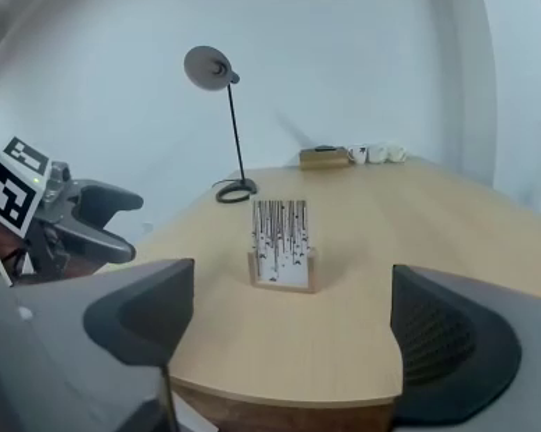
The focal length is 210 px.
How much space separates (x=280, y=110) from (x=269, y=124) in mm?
92

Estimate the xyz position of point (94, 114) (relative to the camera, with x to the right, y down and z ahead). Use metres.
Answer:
(-1.282, -0.639, 1.164)

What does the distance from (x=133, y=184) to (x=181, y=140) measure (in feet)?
1.743

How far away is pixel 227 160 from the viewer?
112.4 centimetres

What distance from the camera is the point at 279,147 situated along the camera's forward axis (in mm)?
1044

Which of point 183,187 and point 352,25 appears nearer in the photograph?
point 352,25

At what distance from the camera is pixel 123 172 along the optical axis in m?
1.301

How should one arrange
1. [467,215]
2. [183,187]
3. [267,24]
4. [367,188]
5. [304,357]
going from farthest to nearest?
[183,187]
[267,24]
[367,188]
[467,215]
[304,357]

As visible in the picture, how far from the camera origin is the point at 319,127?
0.963 meters

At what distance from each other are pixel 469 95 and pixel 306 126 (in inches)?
35.00

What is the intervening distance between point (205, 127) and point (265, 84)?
403 mm

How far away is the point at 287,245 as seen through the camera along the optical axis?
310mm

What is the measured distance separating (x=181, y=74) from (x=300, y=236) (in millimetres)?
1157

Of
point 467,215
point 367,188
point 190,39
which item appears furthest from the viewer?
point 190,39

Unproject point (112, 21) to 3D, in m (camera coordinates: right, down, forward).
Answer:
(-1.108, -1.193, 0.850)

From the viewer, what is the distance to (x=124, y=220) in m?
1.484

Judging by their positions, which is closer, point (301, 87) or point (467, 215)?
point (467, 215)

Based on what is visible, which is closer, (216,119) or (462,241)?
(462,241)

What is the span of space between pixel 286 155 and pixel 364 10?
0.857 meters

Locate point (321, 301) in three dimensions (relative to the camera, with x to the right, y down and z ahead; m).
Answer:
(0.067, 0.118, 0.284)

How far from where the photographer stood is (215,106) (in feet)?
3.296

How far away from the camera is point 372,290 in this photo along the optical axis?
27.9cm

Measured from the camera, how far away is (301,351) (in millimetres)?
223
